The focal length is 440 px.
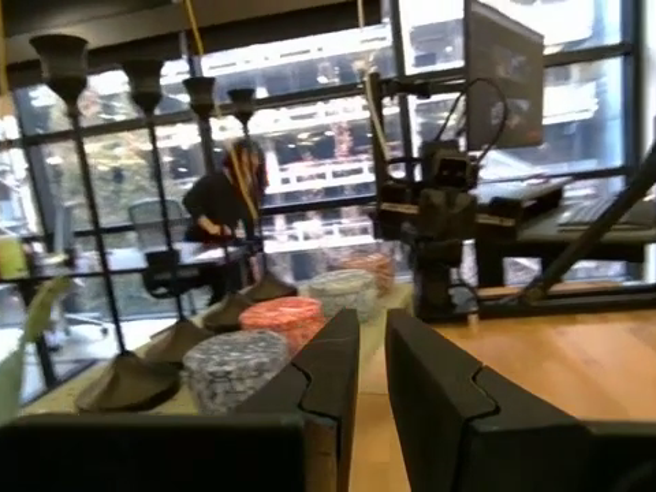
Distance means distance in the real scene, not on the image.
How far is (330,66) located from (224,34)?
0.808 m

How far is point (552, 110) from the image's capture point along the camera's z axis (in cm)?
323.7

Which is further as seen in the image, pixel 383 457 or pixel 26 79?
pixel 26 79

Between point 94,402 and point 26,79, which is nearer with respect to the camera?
point 94,402

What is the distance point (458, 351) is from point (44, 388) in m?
3.264

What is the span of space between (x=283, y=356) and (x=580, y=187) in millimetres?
3639

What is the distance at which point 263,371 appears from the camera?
0.809 feet

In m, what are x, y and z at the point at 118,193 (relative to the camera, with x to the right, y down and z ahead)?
(-1.682, -0.422, 3.537)

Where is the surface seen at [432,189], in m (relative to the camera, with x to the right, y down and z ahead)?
(0.139, -0.075, 0.587)

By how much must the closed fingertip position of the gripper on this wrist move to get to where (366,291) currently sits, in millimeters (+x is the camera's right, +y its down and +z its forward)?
(25, 21, 285)

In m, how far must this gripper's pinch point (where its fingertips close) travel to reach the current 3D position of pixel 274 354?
0.155

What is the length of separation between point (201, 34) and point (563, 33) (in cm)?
261.3

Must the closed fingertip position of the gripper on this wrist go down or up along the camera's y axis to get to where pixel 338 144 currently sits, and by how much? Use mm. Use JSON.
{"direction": "up", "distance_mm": 795}

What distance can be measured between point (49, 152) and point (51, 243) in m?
0.740

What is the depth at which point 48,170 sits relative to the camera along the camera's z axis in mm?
3545

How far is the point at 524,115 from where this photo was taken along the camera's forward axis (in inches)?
52.37

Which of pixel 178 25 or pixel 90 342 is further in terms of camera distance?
pixel 90 342

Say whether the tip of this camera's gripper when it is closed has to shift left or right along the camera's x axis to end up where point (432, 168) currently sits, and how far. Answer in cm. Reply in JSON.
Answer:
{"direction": "right", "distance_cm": 13.6}

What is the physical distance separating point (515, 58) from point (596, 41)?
245.0 centimetres

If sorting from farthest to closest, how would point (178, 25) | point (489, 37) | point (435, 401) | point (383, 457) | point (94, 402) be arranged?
point (178, 25), point (489, 37), point (383, 457), point (94, 402), point (435, 401)

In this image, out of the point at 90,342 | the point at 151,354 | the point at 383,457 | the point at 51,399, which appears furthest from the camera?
the point at 90,342

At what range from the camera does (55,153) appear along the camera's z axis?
3.522m

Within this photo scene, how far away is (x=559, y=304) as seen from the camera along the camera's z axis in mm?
721

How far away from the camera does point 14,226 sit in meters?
3.638

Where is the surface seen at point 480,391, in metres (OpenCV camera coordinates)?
(0.022, 0.021, 0.065)

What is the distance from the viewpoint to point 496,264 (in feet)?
3.616

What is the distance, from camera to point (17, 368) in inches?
7.63
